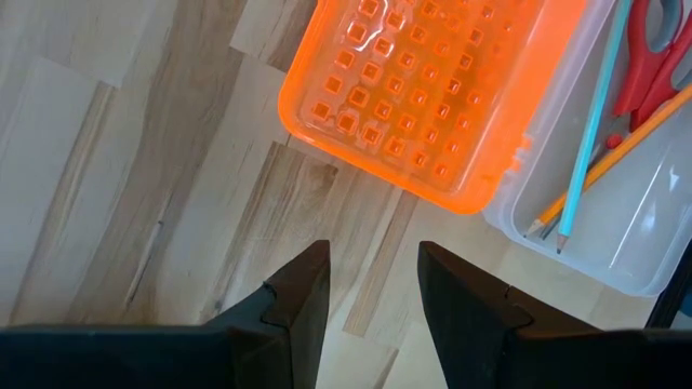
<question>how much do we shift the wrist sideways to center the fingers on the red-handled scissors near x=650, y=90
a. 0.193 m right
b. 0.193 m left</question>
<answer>a</answer>
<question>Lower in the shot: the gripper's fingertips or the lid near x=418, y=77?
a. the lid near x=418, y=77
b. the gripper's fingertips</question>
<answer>b</answer>
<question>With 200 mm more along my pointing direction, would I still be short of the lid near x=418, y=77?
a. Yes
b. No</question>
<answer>b</answer>
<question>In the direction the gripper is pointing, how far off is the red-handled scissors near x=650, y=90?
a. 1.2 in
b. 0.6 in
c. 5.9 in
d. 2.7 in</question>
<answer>c</answer>
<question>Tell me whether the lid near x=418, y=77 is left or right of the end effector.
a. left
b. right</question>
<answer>b</answer>
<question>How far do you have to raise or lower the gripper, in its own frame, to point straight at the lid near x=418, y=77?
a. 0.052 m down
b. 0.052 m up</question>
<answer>b</answer>
